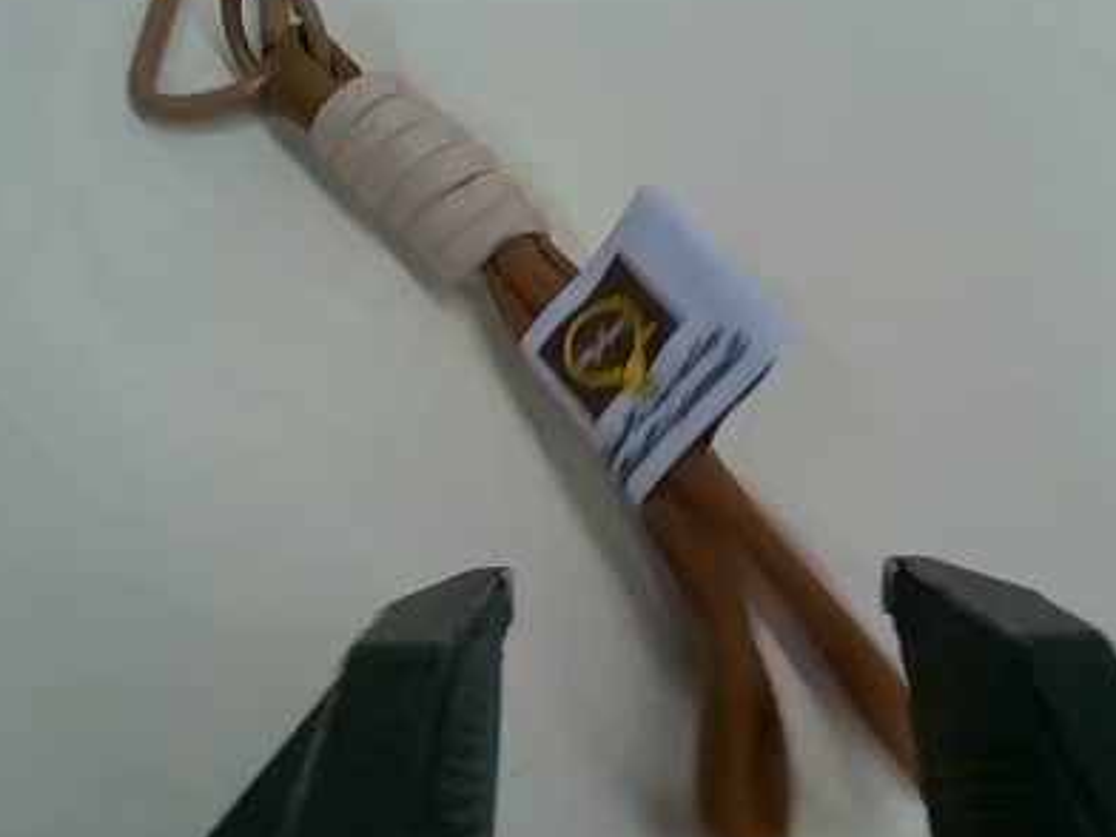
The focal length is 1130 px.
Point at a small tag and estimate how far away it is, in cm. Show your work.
Position in the image: (653, 345)
Endpoints: (574, 412), (727, 259)
Size in the image = sqrt((727 - 574)^2 + (412 - 259)^2) = 216 px
Actual size ≈ 2.7 cm
Distance = focal length * actual size / size in the image = 1130 * 2.7 / 216 = 14.1 cm
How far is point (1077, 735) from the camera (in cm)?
6.7
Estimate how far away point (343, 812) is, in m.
0.064
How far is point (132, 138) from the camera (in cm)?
16.3
